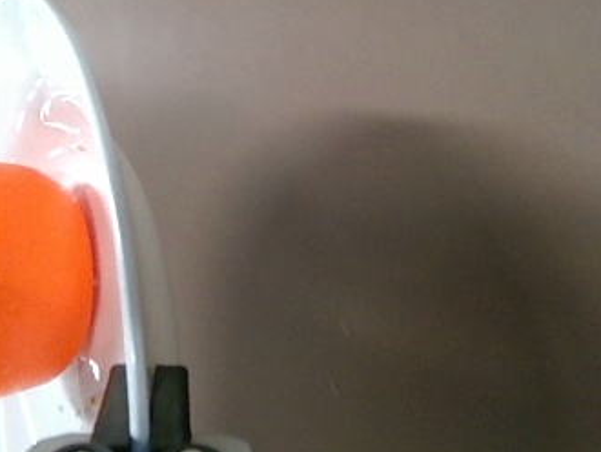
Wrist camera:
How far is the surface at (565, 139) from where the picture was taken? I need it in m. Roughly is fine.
Somewhere near 0.20 meters.

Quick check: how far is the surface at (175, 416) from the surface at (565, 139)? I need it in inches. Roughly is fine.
Close to 5 inches.

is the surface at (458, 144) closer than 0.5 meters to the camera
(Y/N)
Y

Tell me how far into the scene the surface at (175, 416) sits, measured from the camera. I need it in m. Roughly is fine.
The depth is 0.14 meters.

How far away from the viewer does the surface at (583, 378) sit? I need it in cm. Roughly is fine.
It's roughly 20 centimeters from the lens.

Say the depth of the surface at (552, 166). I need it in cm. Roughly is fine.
About 21 centimeters.

